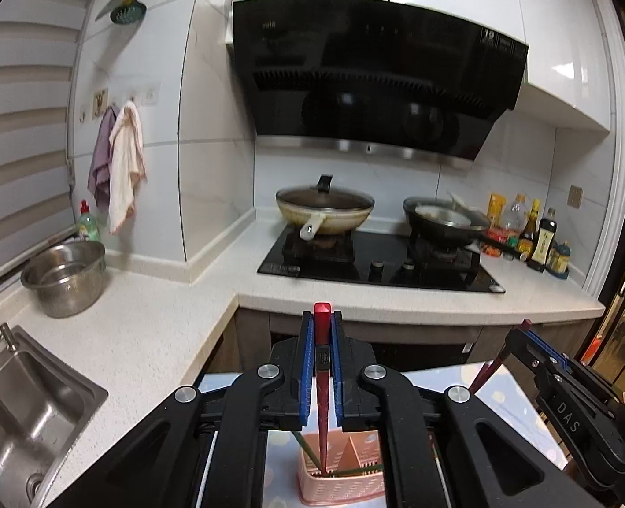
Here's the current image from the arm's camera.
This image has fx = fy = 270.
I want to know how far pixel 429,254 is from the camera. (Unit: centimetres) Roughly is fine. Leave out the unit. 86
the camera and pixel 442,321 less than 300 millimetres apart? No
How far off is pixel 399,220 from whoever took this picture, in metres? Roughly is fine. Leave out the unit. 1.12
